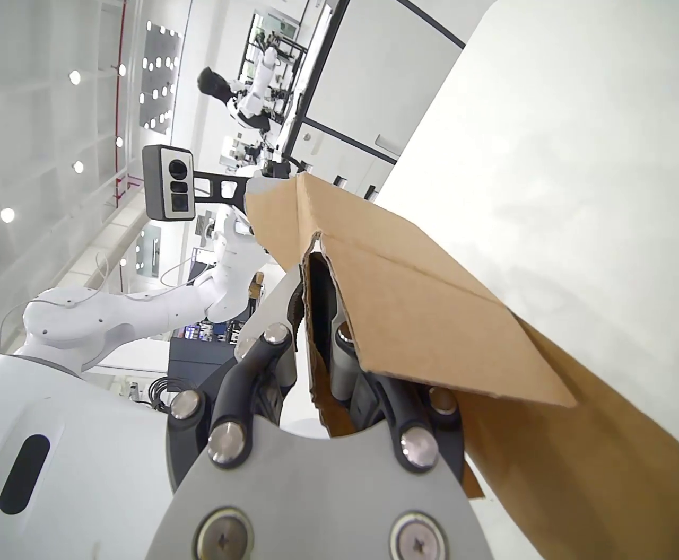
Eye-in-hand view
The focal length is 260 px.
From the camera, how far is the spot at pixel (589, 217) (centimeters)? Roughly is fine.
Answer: It's about 24 centimeters away.
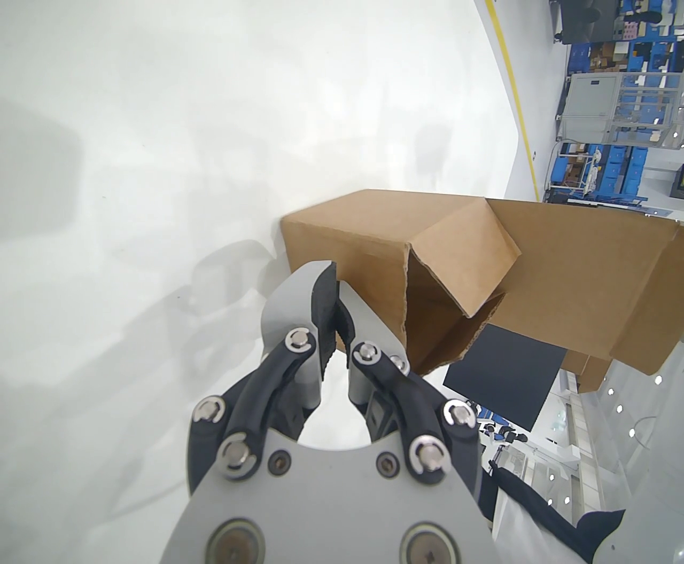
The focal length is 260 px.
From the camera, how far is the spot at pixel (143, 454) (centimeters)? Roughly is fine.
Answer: It's about 12 centimeters away.
